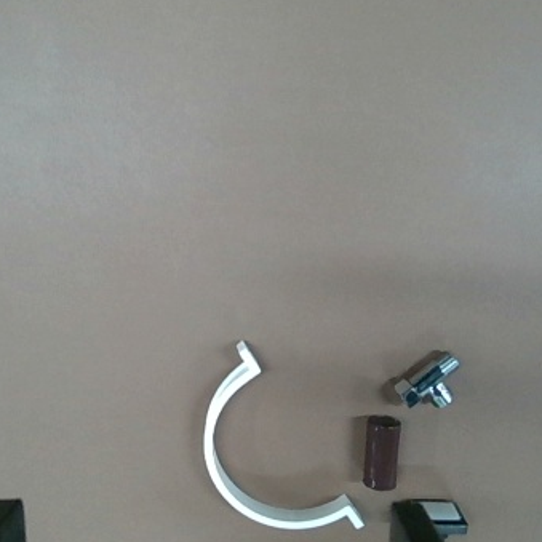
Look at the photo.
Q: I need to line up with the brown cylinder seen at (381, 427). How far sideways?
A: right 5.0 inches
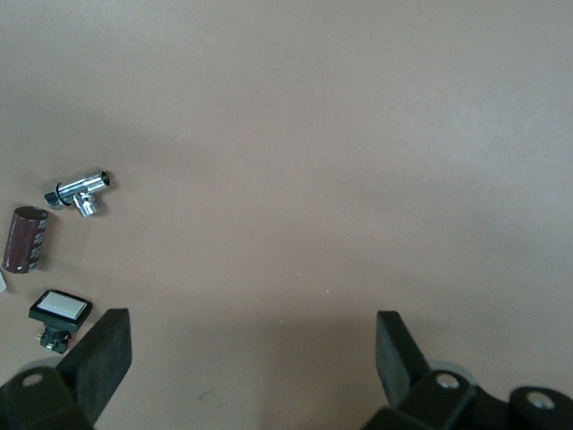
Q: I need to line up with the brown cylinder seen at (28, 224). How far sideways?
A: left 9.0 inches
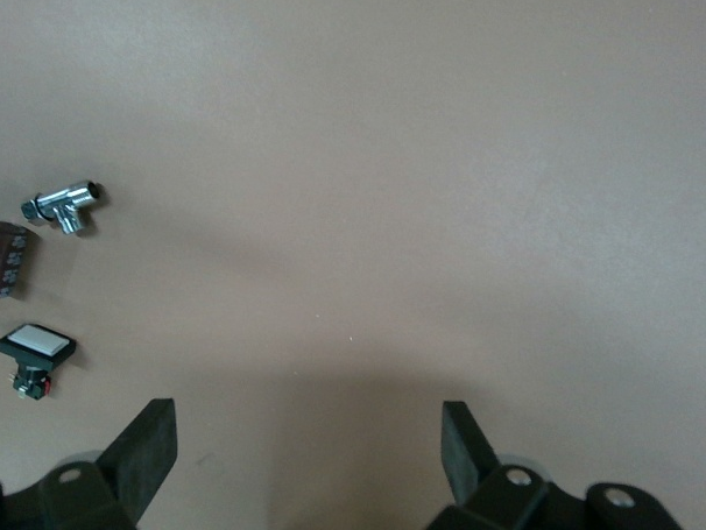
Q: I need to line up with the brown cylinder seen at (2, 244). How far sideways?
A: left 10.4 inches
